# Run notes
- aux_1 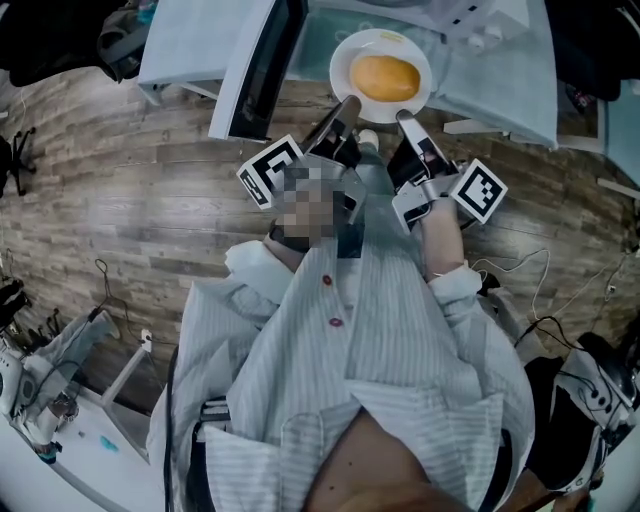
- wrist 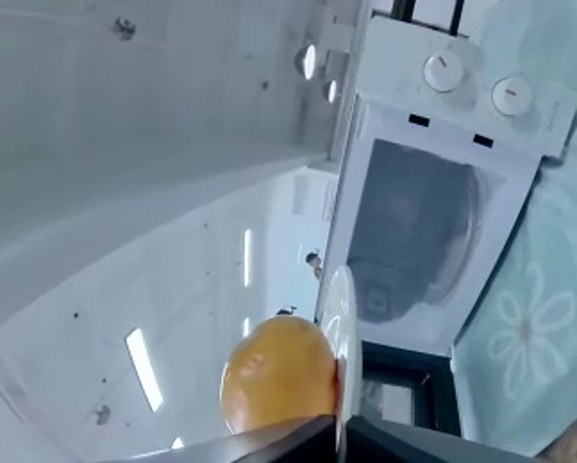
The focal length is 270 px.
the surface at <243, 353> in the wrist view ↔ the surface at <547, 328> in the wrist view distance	29.6cm.
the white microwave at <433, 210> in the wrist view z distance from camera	31.6cm.
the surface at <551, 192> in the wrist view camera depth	23.1cm.
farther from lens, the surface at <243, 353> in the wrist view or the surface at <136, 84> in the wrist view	The surface at <136, 84> in the wrist view.
